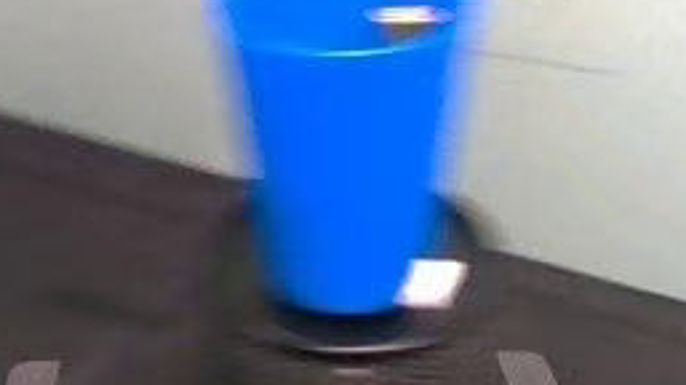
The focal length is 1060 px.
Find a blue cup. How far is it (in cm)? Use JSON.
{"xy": [356, 20], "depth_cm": 29.0}
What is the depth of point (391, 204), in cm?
25.7
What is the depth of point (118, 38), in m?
0.935
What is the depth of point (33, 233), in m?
0.494
